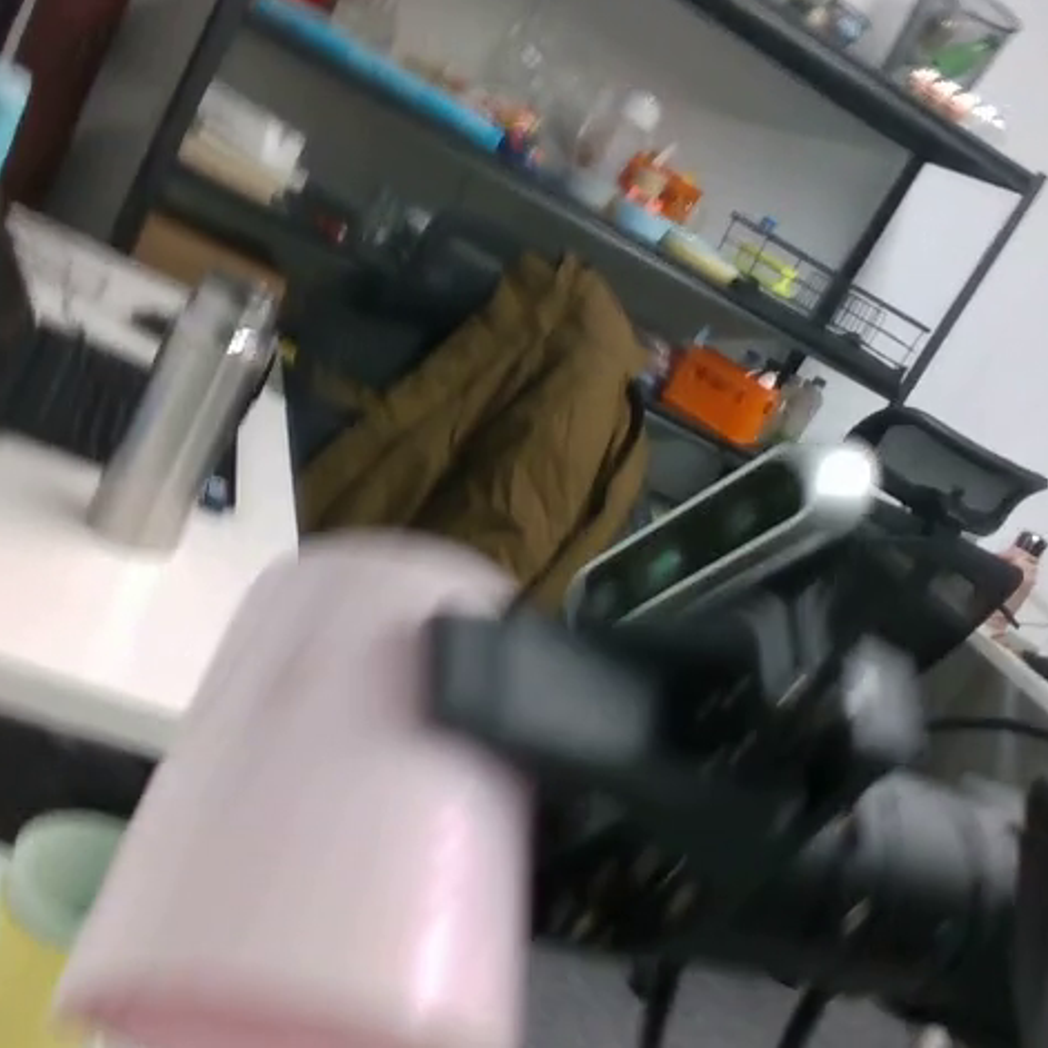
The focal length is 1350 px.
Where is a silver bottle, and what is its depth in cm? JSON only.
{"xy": [179, 414], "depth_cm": 113.0}
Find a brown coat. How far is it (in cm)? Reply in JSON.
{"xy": [512, 426], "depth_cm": 182.0}
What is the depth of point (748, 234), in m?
2.872
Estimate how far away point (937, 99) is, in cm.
278.0
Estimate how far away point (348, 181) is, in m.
2.506
